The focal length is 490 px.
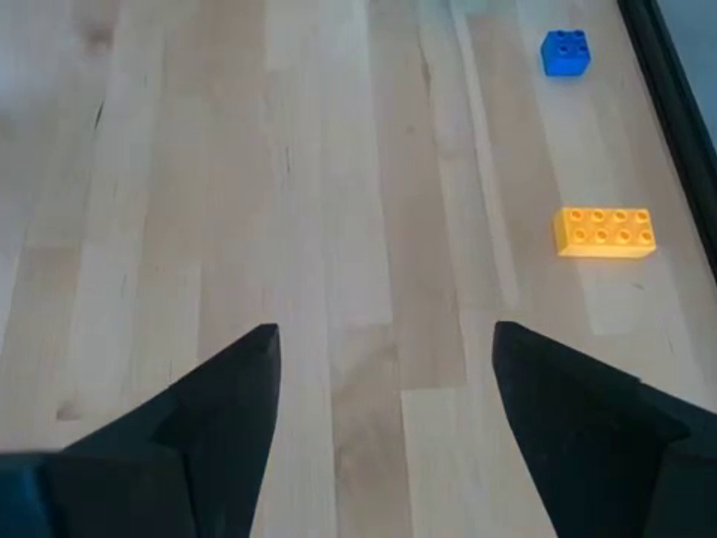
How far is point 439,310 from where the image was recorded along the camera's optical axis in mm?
357

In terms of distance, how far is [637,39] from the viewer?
450 mm

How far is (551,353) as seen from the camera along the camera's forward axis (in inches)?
3.47

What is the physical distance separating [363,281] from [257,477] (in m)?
0.278

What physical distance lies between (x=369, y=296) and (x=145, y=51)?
0.312m

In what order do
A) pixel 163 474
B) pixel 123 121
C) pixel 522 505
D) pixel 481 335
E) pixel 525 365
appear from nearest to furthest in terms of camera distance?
pixel 163 474 → pixel 525 365 → pixel 522 505 → pixel 481 335 → pixel 123 121

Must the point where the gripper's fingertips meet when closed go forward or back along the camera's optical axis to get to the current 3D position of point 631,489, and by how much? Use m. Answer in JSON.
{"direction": "back", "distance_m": 0.045}

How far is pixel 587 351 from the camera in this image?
1.142 ft

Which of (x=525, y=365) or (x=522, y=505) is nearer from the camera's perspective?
(x=525, y=365)

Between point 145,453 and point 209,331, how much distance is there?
0.304 m

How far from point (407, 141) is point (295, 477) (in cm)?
27.4

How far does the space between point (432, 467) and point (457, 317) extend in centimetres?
10.4

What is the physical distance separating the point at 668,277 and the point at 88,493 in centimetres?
41.8

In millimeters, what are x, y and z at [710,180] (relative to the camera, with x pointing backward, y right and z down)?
(-386, 278, -70)

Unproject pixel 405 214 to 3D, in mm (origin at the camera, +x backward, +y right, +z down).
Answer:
(-383, 37, -43)

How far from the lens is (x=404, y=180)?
15.53 inches

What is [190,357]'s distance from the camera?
0.339m

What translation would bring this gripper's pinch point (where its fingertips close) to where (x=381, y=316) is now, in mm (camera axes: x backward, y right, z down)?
(-244, 10, 16)

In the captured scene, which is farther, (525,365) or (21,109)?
(21,109)

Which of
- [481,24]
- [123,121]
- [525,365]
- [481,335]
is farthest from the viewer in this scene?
[481,24]

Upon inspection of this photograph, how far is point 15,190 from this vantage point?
38.3cm

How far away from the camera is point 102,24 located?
1.465 ft

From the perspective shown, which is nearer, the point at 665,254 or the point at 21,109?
the point at 665,254

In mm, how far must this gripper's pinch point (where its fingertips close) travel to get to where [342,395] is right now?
235

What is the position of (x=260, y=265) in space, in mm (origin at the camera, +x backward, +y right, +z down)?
(-366, -74, -3)

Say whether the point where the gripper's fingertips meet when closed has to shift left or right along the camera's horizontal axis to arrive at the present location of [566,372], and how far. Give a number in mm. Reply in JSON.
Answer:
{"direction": "right", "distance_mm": 27}

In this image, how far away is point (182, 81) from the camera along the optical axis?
16.74 inches
